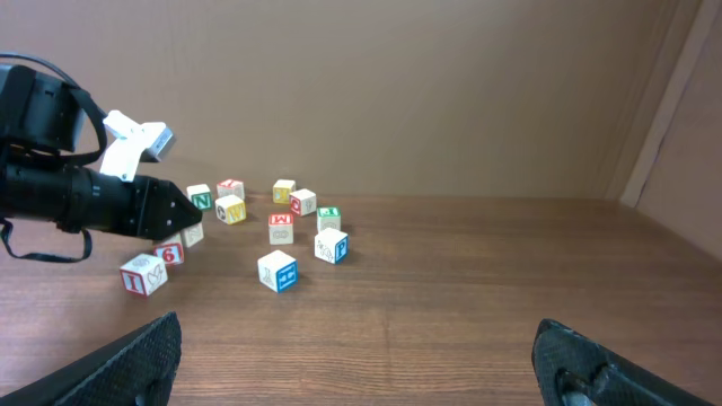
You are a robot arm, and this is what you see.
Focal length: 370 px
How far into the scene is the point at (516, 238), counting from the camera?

20.8 inches

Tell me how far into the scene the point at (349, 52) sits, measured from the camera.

21.7 inches

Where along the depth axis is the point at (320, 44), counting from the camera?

21.4 inches

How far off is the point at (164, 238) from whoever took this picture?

15.8 inches

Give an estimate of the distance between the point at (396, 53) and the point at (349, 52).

2.8 inches

